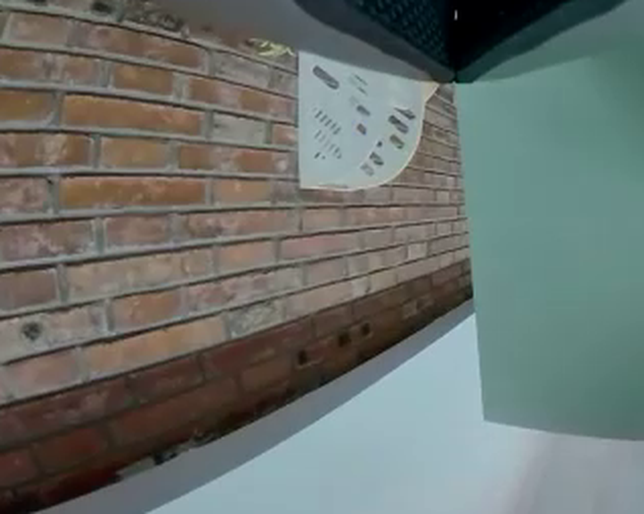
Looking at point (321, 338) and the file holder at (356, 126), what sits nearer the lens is the file holder at (356, 126).
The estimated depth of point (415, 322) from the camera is 936 mm.
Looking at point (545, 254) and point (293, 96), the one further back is point (293, 96).
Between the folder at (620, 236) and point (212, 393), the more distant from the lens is point (212, 393).
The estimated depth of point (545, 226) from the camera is 153 mm.
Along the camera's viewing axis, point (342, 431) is 562 mm out.
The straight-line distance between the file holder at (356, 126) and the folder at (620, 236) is 243 mm.
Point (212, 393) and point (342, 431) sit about 241 mm from each other.
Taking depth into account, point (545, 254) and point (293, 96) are 630 mm apart.
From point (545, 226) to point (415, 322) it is 829 mm.
